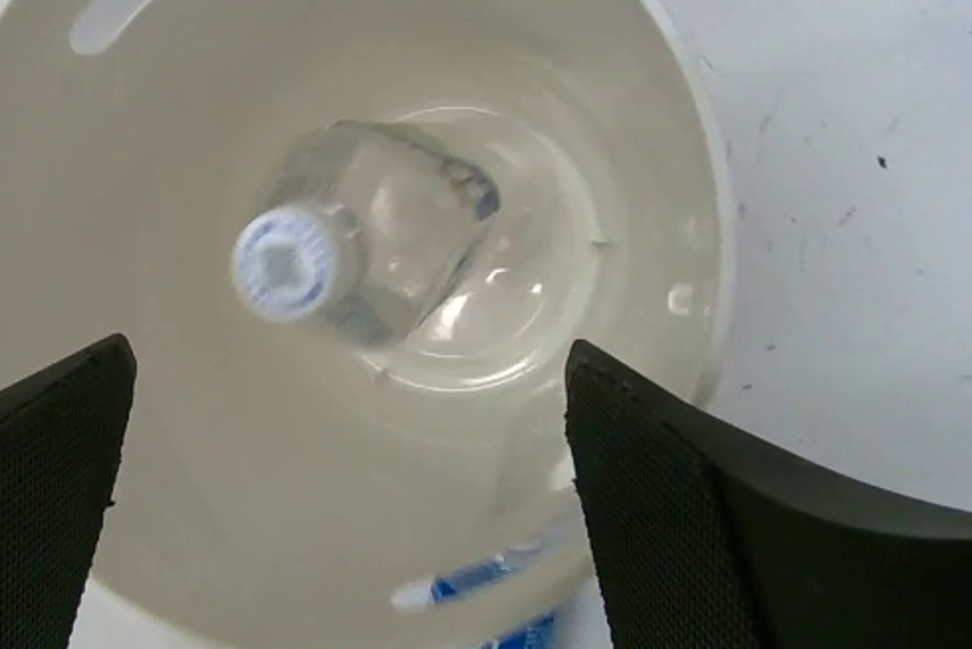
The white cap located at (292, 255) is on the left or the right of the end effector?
The answer is left.
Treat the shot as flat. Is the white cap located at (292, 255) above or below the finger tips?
The white cap located at (292, 255) appears above the finger tips in the shot.
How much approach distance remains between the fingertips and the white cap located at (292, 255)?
5.3 centimetres.
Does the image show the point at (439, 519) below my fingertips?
Yes.
